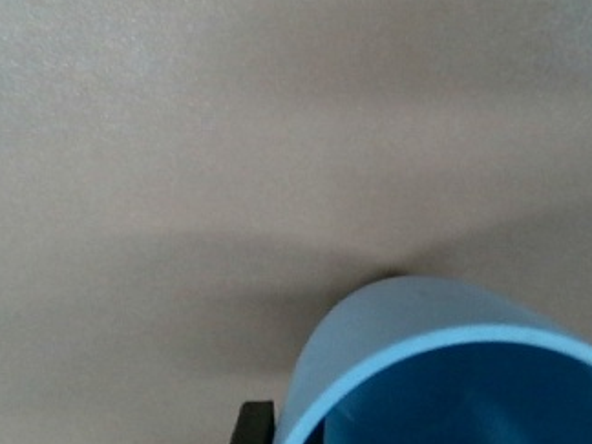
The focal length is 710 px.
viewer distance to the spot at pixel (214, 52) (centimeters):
19.9
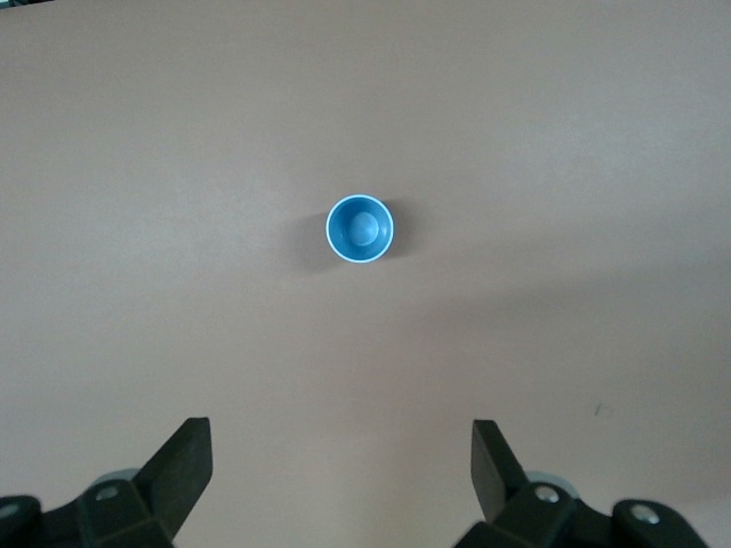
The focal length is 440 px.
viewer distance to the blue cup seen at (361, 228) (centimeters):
58.7
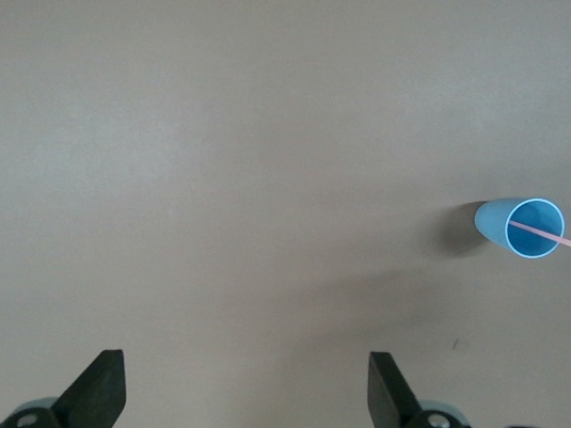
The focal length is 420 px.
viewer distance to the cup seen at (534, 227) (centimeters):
55.4
